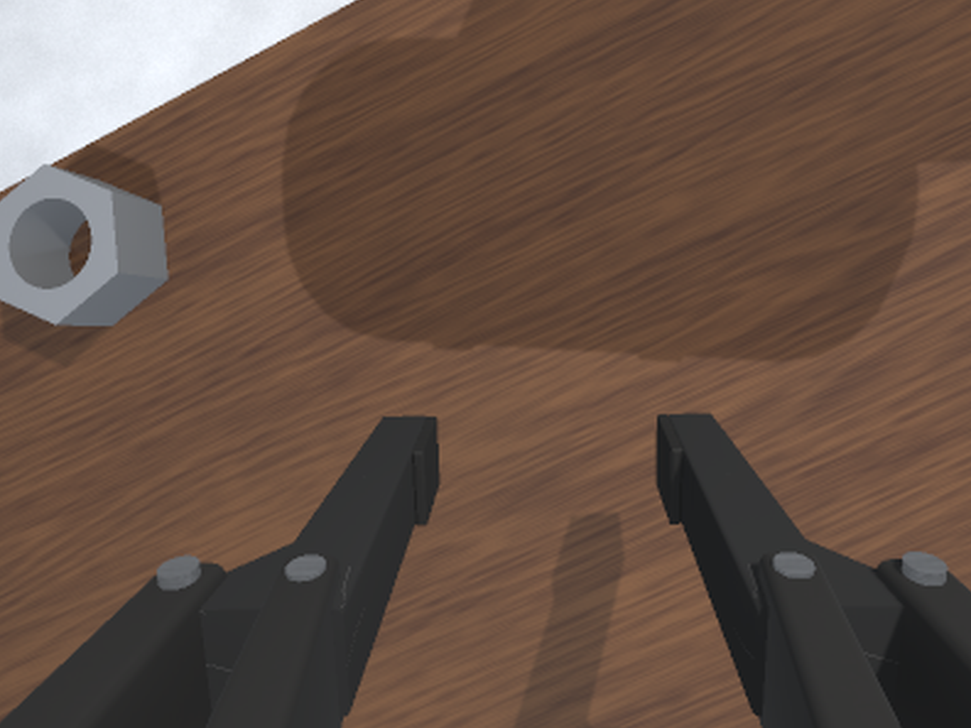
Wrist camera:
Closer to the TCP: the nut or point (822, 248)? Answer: point (822, 248)
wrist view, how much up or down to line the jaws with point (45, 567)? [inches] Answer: down by 2.4
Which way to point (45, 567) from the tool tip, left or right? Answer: left
